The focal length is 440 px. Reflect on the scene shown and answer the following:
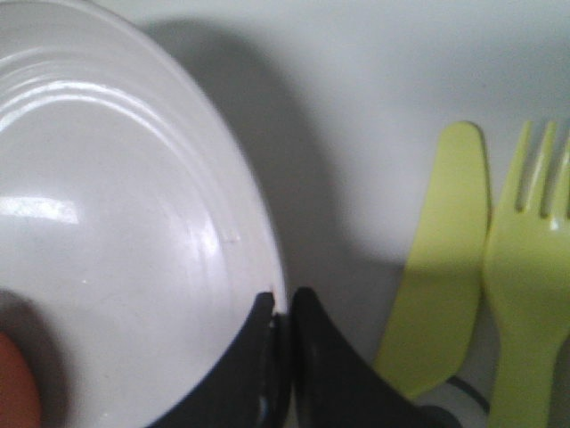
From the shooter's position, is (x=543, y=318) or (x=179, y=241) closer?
(x=543, y=318)

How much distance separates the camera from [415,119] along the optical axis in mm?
135

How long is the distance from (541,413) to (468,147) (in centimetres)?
6.9

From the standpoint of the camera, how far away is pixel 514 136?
0.397ft

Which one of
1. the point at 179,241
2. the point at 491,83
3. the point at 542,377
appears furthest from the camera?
the point at 179,241

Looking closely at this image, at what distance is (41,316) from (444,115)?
0.16m

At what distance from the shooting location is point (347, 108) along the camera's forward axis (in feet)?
0.47

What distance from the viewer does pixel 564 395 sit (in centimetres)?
10.6

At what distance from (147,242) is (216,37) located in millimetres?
82

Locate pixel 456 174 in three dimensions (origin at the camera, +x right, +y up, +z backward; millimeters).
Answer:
(49, 8, -124)

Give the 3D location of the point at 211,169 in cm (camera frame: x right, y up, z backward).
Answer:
(-2.3, 1.1, -14.3)

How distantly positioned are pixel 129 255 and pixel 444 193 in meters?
0.11

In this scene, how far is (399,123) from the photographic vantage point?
137 mm

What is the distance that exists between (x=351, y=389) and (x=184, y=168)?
0.10 metres

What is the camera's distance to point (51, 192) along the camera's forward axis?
0.17m

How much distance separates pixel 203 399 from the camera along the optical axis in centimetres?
6.9

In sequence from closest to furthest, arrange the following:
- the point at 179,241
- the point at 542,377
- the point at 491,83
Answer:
the point at 542,377 < the point at 491,83 < the point at 179,241

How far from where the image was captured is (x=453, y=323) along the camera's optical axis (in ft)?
0.39

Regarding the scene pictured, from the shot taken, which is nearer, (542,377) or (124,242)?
(542,377)

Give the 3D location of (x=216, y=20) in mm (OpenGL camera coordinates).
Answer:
(-25, 70, -170)

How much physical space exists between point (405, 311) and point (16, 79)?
0.16m

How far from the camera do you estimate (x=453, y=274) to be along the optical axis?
0.394ft

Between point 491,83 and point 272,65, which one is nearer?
point 491,83
